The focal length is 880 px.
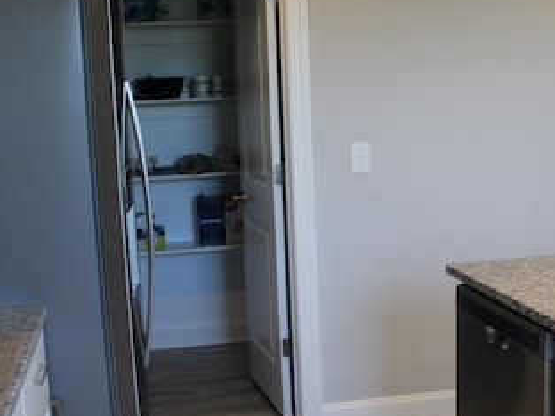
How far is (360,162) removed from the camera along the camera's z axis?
3575 millimetres

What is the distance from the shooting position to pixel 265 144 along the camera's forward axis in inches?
148

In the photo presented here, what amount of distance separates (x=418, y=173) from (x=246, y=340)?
2005 millimetres

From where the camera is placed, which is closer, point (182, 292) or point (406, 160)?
point (406, 160)

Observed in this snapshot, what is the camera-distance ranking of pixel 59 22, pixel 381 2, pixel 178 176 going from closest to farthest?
pixel 59 22 → pixel 381 2 → pixel 178 176

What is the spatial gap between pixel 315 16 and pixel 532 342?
1.86m

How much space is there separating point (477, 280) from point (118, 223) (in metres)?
0.99

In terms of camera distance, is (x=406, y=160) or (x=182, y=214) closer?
(x=406, y=160)

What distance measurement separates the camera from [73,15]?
92.7 inches

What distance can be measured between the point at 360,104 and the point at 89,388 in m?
1.66

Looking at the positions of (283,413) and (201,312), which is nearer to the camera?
(283,413)

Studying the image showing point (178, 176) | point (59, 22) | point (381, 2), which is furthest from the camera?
point (178, 176)

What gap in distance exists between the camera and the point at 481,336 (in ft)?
7.64

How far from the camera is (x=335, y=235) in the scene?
3.59m

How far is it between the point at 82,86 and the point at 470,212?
188 centimetres

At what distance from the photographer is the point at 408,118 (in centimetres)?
359

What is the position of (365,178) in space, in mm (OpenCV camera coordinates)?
(363, -120, 3588)

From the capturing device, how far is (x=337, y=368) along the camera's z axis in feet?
12.0

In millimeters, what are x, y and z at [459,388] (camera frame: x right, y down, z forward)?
(535, 530, 2521)

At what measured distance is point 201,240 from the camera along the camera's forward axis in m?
5.16

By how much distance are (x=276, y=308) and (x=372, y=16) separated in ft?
4.25

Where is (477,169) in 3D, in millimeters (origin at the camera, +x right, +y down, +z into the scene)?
(847, -163, 3655)

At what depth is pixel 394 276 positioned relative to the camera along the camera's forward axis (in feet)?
12.0
